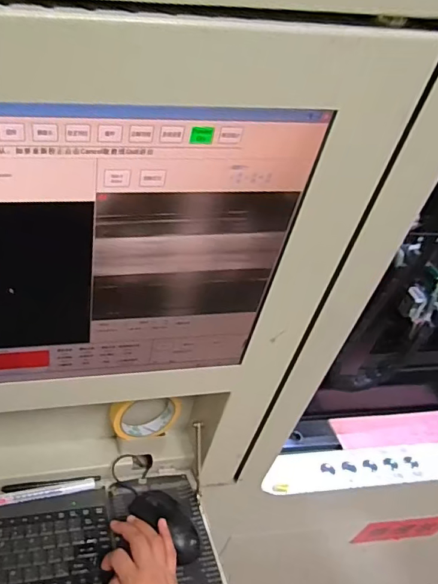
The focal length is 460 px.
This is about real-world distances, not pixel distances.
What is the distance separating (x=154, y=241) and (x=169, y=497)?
376 mm

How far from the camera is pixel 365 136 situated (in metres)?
0.390

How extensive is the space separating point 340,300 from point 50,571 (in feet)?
1.485

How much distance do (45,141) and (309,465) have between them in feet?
2.305

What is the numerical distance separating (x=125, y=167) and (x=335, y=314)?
10.57 inches

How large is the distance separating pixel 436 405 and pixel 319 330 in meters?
0.776

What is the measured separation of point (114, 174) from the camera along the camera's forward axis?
0.338 meters

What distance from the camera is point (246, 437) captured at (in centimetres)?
60.9

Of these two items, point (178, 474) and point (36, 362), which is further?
point (178, 474)

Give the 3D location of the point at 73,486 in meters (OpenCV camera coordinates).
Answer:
(-0.200, 0.268, 0.578)

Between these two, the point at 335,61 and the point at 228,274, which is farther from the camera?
the point at 228,274

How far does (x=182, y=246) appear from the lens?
393mm

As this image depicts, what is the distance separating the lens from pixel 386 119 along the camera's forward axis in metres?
0.385

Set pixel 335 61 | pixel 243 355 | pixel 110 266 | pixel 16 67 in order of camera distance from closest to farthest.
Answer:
pixel 16 67, pixel 335 61, pixel 110 266, pixel 243 355

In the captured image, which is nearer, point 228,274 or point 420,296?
point 228,274

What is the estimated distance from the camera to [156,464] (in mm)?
641

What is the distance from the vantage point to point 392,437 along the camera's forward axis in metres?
1.111

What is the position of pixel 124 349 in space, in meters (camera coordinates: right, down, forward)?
(-0.096, 0.058, 0.445)

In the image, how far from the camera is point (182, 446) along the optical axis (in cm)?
65.5

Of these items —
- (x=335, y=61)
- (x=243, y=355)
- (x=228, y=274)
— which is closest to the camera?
(x=335, y=61)

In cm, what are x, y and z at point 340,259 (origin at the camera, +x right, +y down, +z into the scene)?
(10.2, -2.3, 45.9)

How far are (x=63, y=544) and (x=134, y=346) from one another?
0.967 ft

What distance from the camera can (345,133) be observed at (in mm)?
382
